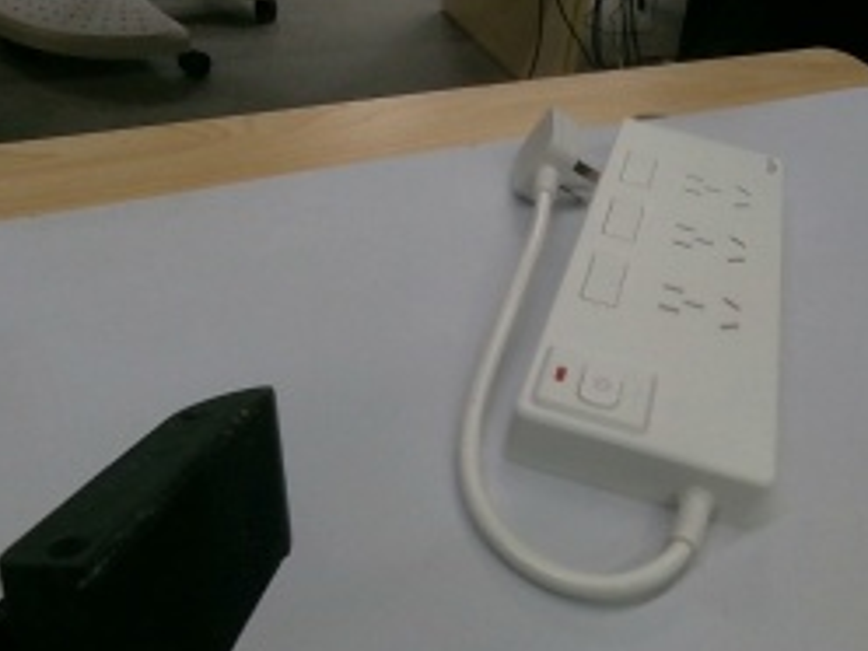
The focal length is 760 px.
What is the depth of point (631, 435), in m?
0.239
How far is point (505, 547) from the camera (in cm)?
22.7
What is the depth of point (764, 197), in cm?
35.4
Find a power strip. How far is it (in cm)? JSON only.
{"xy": [649, 404], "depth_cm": 24.9}
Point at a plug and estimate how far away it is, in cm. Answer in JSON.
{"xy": [551, 148], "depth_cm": 34.3}
